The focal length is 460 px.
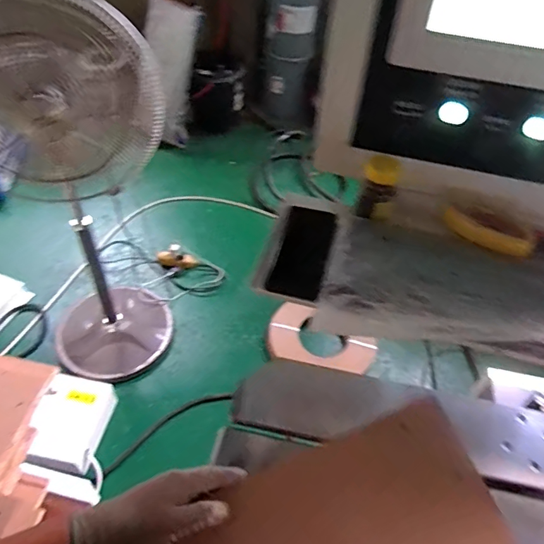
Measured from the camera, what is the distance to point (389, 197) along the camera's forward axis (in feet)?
2.20

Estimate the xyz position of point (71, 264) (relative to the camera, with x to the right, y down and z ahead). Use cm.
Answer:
(-77.5, -2.9, 179.9)

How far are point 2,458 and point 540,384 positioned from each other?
110.3cm

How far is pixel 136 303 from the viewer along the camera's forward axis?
1.73 m

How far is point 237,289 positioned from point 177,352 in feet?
1.12

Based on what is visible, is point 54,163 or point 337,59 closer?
point 337,59

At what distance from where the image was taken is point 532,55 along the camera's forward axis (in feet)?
1.84

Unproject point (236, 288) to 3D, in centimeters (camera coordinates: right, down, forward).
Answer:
(-13.9, 6.4, 184.7)

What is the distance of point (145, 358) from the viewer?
161.8cm

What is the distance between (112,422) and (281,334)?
2.116 feet

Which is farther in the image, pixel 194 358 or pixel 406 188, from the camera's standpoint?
pixel 194 358

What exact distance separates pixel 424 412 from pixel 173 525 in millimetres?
322

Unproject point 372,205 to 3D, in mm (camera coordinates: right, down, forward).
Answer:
(147, -97, 672)

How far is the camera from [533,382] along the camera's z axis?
1.06 metres

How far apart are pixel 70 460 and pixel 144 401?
27.5cm

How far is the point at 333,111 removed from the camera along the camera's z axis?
2.217 ft

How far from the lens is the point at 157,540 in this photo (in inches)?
18.13

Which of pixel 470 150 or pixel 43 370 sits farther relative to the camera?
pixel 43 370

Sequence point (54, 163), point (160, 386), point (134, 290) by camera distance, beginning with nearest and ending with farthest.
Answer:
point (54, 163) < point (160, 386) < point (134, 290)

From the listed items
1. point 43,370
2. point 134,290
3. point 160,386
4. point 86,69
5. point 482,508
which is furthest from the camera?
point 134,290

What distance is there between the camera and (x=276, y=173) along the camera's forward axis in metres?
2.41

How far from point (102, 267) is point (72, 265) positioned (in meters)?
0.11

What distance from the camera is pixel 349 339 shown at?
1.71m
